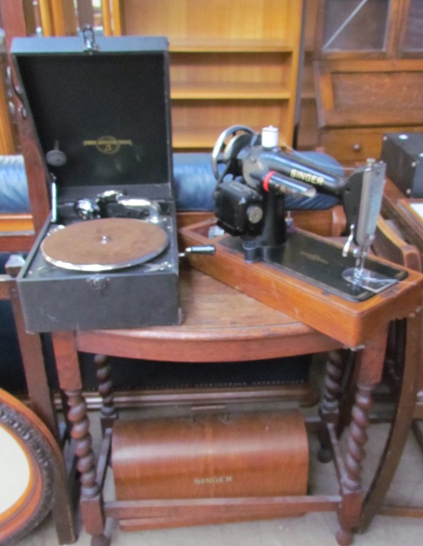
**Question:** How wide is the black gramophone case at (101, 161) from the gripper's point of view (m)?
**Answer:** 0.234m

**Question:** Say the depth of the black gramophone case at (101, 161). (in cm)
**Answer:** 158.3cm

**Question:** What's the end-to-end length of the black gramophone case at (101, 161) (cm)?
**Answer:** 55.1cm

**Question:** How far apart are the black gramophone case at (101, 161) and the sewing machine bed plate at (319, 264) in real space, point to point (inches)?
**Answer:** 19.9in

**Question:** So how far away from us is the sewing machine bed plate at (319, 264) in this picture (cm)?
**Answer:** 141.0cm

